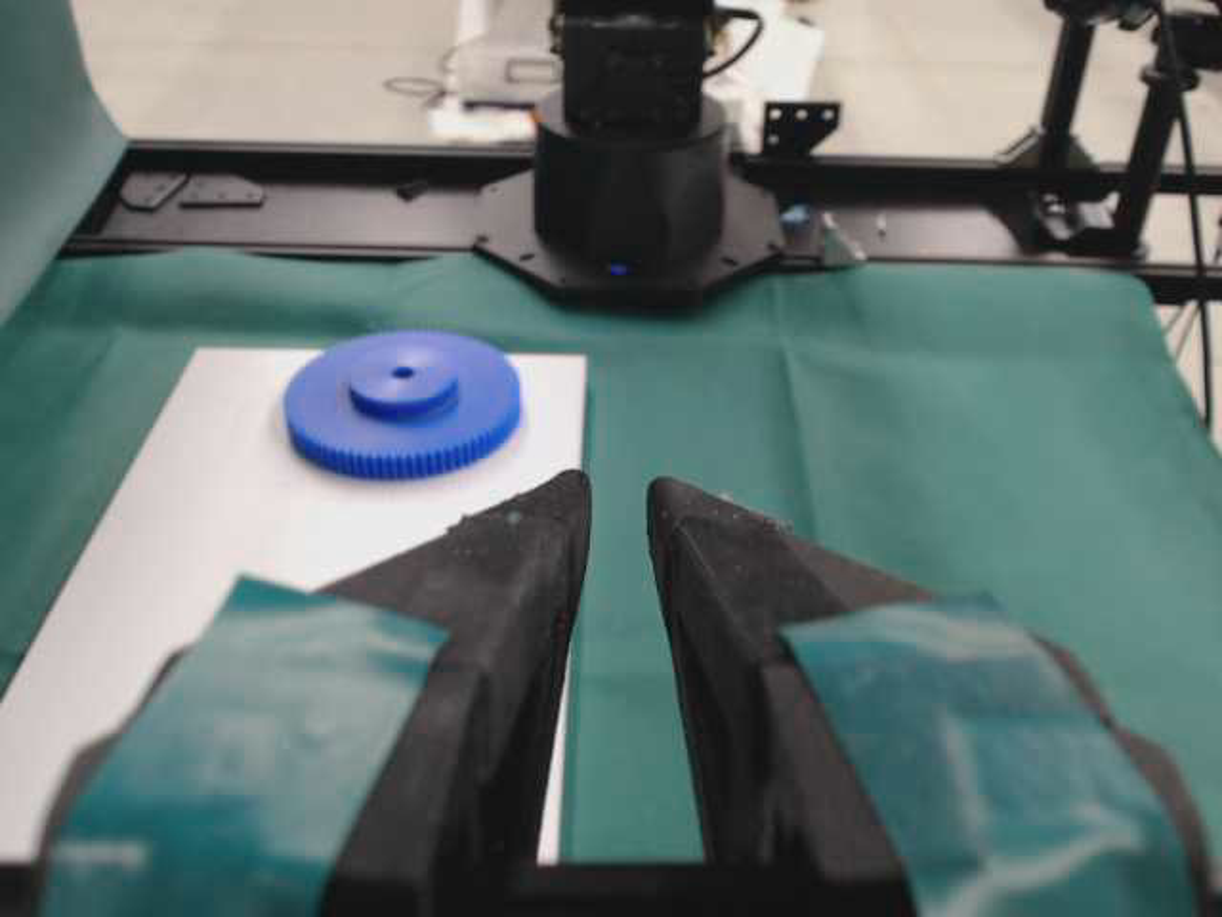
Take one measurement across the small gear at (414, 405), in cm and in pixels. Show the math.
Real span ≈ 12.2 cm
Opposite edges: (285, 405), (520, 405)
Span in the image = 520 − 285 = 235 px
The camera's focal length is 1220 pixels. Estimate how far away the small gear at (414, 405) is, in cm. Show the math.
Depth = focal length × real span ÷ span in the image = 1220 × 12.2 ÷ 235 = 63.3 cm
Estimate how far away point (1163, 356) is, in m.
0.715
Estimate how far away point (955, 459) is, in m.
0.627
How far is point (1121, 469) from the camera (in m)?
0.622
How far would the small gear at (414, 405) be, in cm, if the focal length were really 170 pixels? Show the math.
Depth = focal length × real span ÷ span in the image = 170 × 12.2 ÷ 235 = 8.8 cm
